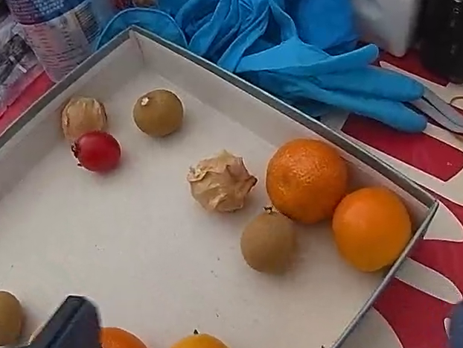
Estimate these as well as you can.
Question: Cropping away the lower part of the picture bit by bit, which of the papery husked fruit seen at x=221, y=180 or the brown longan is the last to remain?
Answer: the papery husked fruit

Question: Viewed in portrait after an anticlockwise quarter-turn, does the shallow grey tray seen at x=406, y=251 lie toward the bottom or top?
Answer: top

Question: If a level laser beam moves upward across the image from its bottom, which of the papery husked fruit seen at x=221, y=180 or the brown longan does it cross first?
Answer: the brown longan

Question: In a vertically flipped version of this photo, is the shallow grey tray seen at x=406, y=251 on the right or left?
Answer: right

